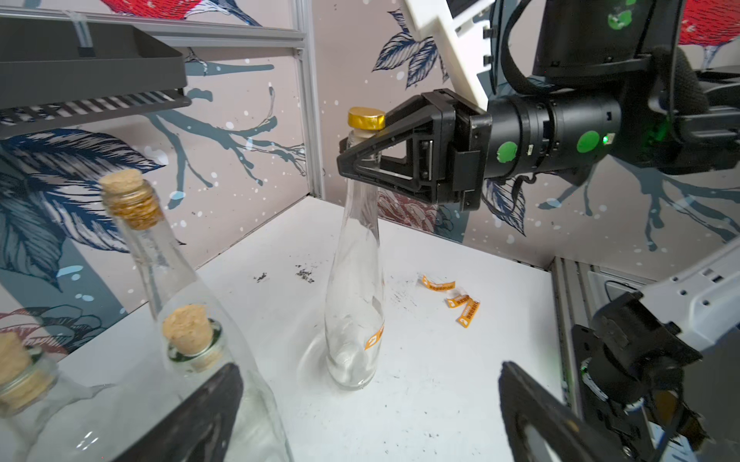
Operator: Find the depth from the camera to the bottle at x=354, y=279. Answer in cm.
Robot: 26
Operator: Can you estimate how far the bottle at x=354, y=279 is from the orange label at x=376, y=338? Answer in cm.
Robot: 9
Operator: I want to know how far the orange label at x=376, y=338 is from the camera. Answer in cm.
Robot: 31
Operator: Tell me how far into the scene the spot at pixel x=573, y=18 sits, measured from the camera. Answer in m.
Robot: 0.16
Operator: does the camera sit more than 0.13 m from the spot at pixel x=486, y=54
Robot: Yes
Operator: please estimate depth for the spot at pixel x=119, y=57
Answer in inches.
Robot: 15
